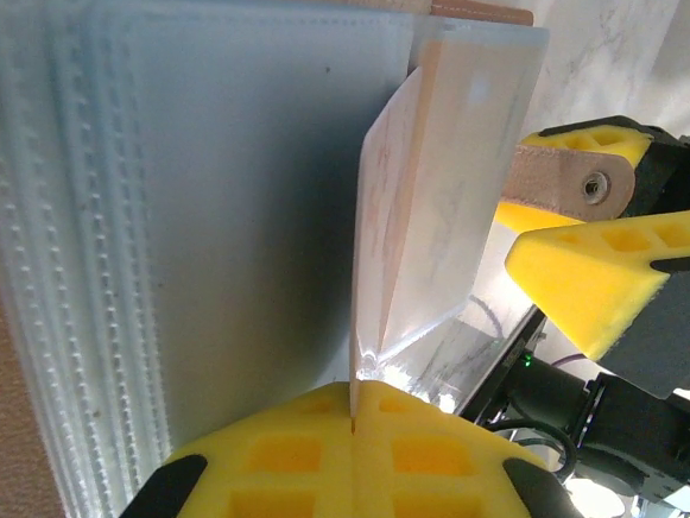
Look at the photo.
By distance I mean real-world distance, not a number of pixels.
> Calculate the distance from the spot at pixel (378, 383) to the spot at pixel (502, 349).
32.4 cm
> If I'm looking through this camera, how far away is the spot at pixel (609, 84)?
The spot at pixel (609, 84) sits about 31.8 cm away.
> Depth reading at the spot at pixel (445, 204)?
12.5 cm from the camera.
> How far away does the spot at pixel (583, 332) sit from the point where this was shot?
13.3 cm.
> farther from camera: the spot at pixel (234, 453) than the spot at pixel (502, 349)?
Nope
